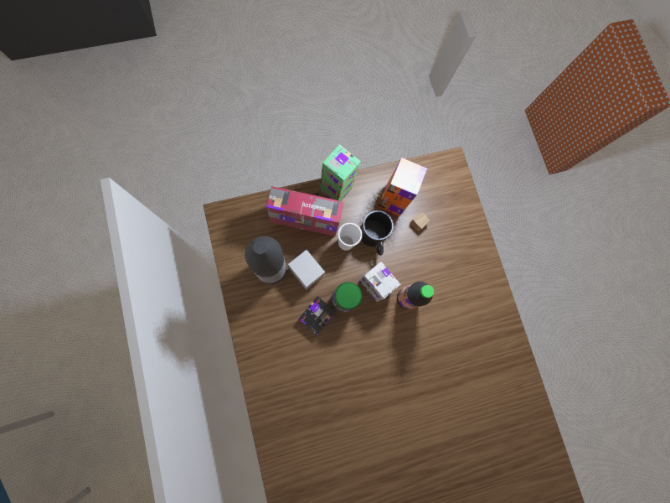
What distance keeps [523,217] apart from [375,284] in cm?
149.9

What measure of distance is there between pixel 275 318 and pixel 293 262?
0.562 feet

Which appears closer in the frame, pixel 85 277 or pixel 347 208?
pixel 347 208

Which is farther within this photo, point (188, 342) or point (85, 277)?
point (85, 277)

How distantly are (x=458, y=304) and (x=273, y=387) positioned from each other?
586mm

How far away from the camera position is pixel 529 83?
7.856 feet

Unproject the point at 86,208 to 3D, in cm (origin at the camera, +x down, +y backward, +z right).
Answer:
(-22.0, -204.9, -126.4)

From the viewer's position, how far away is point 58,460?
181.3 cm

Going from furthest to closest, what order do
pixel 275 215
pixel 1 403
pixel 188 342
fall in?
pixel 1 403 → pixel 188 342 → pixel 275 215

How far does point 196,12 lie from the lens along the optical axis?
2320 millimetres

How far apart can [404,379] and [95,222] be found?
5.729 feet

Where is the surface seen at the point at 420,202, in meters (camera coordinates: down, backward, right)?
(-0.152, -1.252, 0.264)

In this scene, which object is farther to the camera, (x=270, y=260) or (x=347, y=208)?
(x=347, y=208)

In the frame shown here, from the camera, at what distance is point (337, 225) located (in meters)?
1.09

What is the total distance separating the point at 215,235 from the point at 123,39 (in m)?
1.75

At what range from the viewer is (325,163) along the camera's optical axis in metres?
1.03

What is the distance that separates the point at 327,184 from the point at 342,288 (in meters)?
0.30

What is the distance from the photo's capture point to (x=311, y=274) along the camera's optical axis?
1.11 meters

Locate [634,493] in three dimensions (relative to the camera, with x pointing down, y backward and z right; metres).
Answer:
(1.184, -1.972, 1.467)

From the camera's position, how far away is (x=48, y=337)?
6.276 feet

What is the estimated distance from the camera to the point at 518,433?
3.723ft

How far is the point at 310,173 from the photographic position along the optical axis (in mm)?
2177

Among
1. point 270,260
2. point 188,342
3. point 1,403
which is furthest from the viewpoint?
point 1,403
